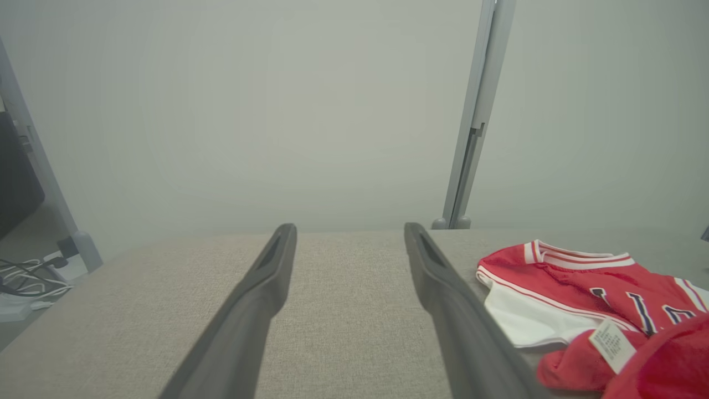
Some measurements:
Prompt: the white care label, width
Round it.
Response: Approximately 3 centimetres.

